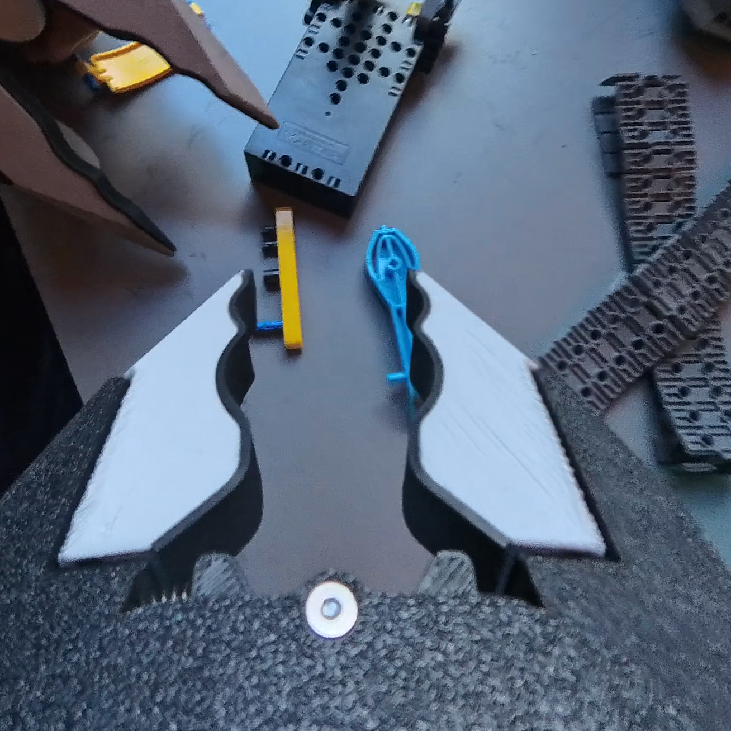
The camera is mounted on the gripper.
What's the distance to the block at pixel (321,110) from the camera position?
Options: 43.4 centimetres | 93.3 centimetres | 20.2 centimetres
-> 20.2 centimetres
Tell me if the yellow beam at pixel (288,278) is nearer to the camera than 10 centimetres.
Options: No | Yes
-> No
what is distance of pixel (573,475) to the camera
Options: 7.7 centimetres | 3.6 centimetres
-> 7.7 centimetres
